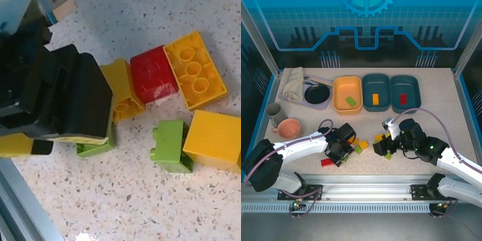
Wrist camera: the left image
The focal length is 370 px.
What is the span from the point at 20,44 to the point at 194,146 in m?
0.13

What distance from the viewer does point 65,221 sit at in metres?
0.31

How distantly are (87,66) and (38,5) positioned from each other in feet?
0.19

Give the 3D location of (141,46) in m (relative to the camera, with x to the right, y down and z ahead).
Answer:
(0.019, -0.070, 0.342)

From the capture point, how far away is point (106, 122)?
0.25m

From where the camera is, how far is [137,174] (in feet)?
0.97

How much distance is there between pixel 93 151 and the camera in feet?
1.02

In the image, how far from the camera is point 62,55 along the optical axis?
0.23 metres

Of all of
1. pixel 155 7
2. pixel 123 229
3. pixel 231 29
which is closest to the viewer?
pixel 123 229

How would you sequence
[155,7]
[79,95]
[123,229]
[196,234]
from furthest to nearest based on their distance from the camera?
[155,7], [123,229], [196,234], [79,95]

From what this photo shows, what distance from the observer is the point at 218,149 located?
24.1 centimetres

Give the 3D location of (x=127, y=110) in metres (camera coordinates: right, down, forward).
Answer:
(0.006, -0.009, 0.308)

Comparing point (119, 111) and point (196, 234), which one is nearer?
point (196, 234)

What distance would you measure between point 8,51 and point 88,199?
0.477 ft

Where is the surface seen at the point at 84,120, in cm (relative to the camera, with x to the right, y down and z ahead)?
(-2.2, 0.0, 22.4)

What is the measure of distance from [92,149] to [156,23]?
0.14 meters

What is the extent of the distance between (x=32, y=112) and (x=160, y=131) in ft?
0.33

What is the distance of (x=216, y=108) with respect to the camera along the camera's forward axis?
0.29 meters

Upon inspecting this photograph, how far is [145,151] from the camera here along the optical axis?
0.30 meters

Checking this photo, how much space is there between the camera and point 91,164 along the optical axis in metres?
0.32

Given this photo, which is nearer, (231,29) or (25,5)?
(25,5)

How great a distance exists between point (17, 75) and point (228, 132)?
13.9 cm

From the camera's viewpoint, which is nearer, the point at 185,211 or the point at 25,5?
the point at 25,5
